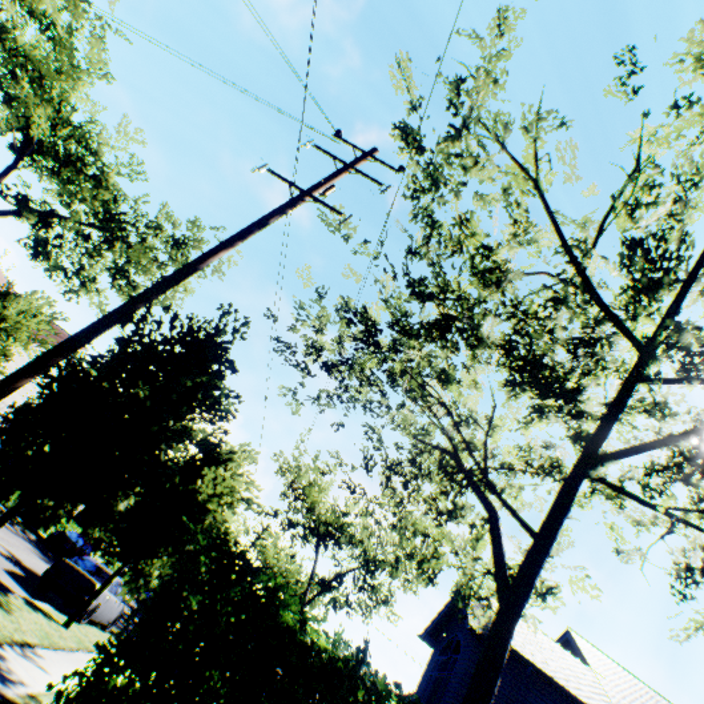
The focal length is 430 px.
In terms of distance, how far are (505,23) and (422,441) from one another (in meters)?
11.5

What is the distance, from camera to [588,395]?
984 centimetres

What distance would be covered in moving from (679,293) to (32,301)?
2178 cm

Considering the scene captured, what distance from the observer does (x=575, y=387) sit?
9.65 metres

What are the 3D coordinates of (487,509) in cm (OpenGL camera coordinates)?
(347, -401, -1080)

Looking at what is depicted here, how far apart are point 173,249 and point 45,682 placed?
20.3m

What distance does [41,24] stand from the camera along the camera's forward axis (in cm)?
1967

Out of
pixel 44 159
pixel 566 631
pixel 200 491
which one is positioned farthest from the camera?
pixel 44 159

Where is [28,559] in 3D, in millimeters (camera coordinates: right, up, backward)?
(-13472, -8657, -17379)

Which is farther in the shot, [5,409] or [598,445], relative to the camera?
[5,409]

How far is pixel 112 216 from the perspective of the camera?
23446mm

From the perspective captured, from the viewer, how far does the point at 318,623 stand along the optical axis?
635 centimetres

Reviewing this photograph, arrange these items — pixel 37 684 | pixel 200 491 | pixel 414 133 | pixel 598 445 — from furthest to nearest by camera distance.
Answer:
pixel 200 491 → pixel 414 133 → pixel 598 445 → pixel 37 684

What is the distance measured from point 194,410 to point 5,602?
6.35 metres

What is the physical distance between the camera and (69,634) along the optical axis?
11.3 m

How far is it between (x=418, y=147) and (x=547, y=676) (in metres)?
17.8

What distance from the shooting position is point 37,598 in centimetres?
1276

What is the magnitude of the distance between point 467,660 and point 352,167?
17085mm

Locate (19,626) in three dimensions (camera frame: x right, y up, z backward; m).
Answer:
(-6.88, -5.67, -8.58)

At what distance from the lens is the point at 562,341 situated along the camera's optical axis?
385 inches

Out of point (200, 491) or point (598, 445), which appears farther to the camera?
point (200, 491)

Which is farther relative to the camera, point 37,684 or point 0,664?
point 37,684

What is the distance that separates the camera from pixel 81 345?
20.1 ft
